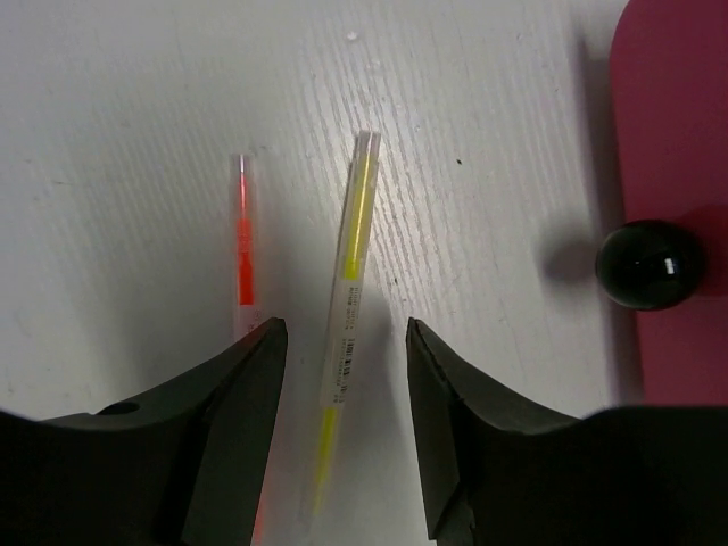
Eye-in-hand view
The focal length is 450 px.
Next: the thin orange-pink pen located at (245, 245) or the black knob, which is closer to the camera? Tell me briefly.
The black knob, by the look of it.
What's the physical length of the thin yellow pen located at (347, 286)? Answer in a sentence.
My estimate is 15.0 cm.
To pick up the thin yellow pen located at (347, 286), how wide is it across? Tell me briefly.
Just about 1.1 cm.
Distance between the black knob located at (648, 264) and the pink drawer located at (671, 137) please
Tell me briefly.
Around 4.3 cm, point to point.
